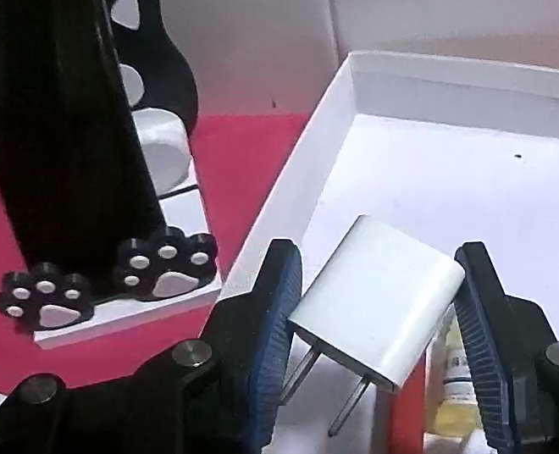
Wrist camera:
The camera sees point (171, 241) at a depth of 0.207 m.
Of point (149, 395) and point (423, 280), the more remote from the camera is point (423, 280).
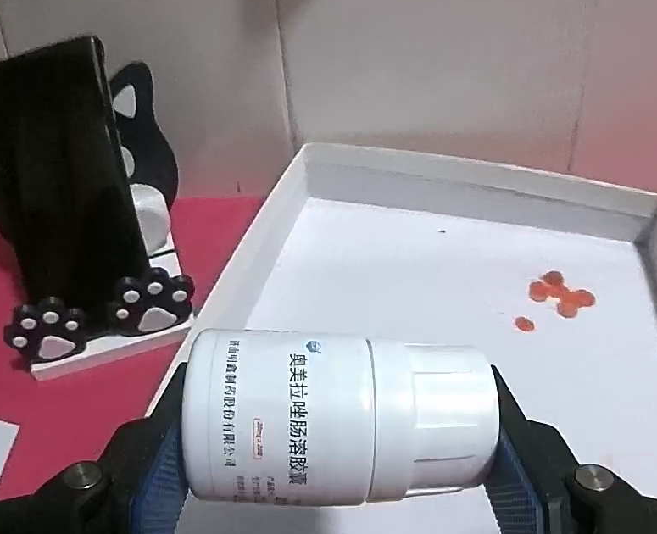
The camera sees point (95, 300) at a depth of 0.253 m.
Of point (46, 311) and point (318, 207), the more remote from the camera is point (318, 207).
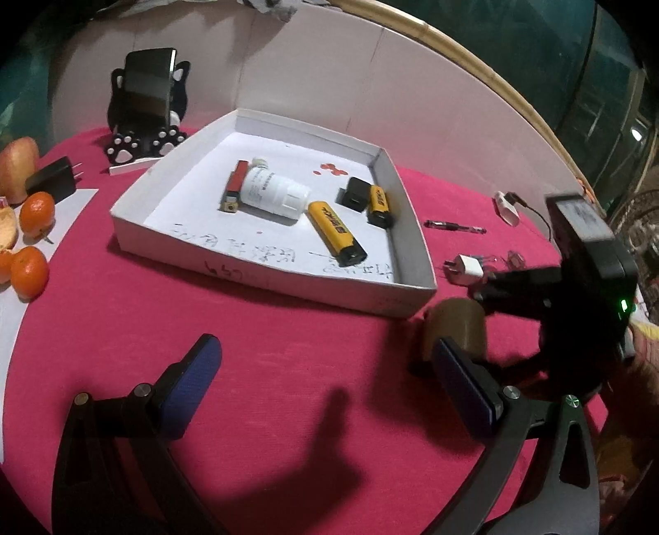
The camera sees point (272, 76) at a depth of 0.303 m.
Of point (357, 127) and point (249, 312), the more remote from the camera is point (357, 127).
